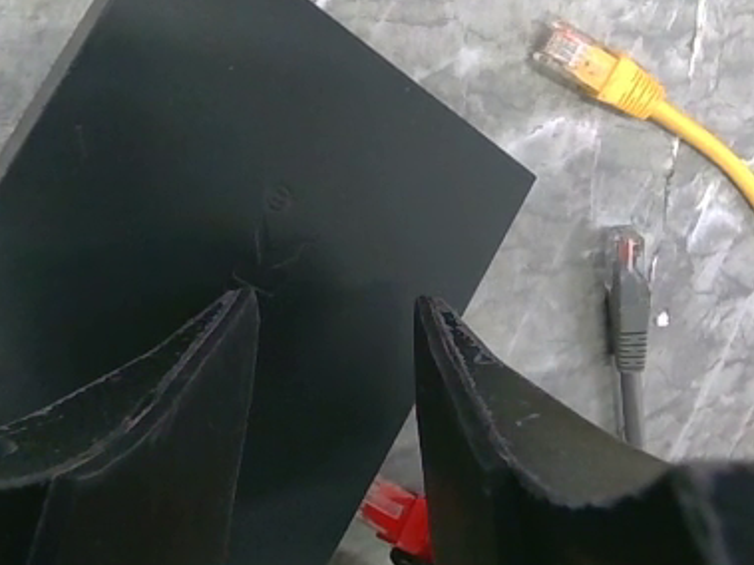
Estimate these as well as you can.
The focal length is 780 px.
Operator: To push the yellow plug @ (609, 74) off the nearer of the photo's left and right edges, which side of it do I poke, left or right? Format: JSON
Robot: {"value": "left"}
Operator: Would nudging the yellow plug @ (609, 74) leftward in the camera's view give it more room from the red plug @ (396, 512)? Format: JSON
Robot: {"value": "no"}
